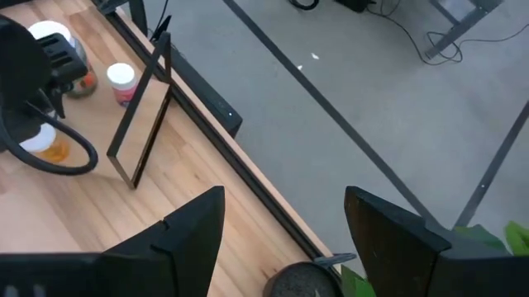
Input: Could you tell me how far to the left or right the yellow bottle is from the fingers? Roughly is fine.
Output: 12 in to the left.
Input: what depth is the yellow bottle at
Roughly is fine.
Output: 14 in.
